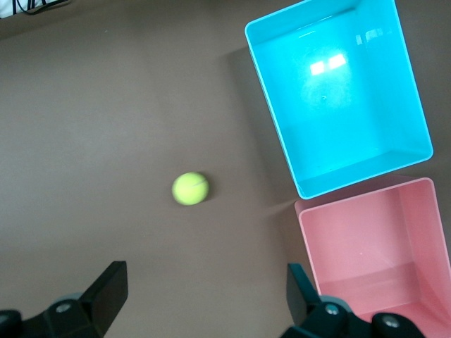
Q: What does the yellow-green tennis ball at pixel 190,188 measure across?
A: 2.9 inches
Q: Depth estimate for the yellow-green tennis ball at pixel 190,188, please.
A: 21.5 inches
